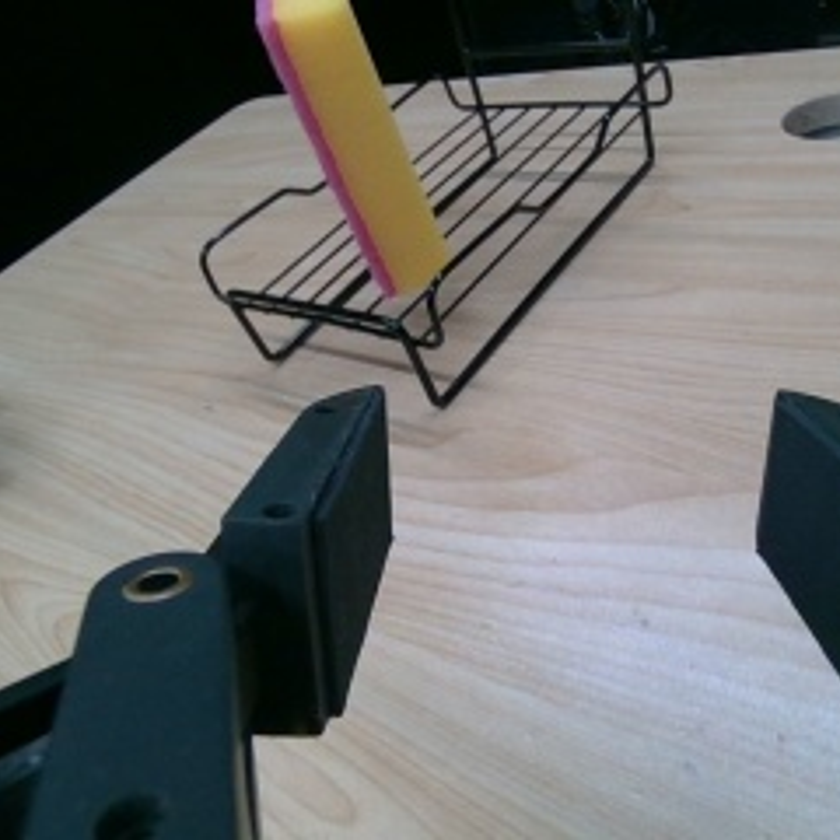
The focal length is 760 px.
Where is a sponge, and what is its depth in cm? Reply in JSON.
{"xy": [358, 180], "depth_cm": 27.1}
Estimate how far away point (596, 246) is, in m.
0.358
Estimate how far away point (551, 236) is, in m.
0.377
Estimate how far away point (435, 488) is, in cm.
27.5
